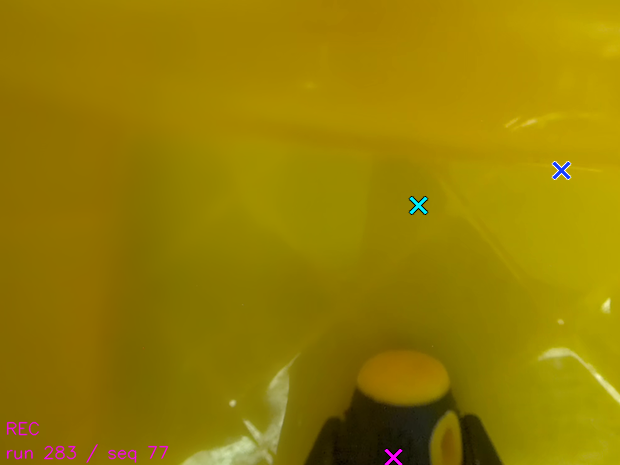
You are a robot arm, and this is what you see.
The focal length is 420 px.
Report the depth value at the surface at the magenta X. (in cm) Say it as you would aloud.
seven centimetres
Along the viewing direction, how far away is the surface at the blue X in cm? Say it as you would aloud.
eight centimetres
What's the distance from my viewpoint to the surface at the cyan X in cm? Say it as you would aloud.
nine centimetres
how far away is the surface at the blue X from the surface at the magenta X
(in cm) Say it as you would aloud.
six centimetres
